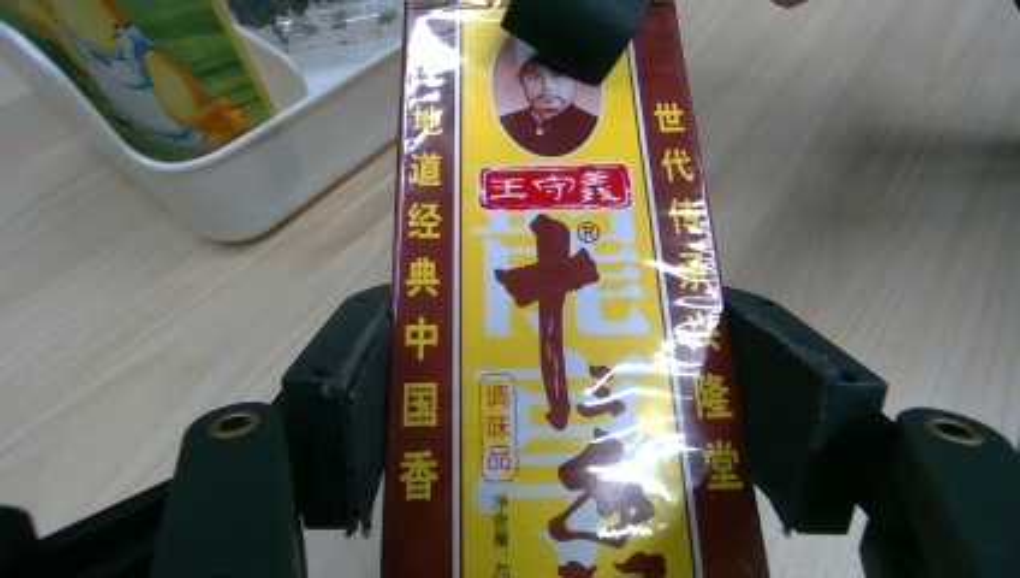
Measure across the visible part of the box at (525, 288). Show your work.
Physical size ≈ 5.0 cm
Opposite edges: (395, 288), (720, 288)
Size in the image = 720 − 395 = 325 px
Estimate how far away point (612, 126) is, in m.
0.090
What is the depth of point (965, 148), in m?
0.256
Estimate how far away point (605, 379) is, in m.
0.076
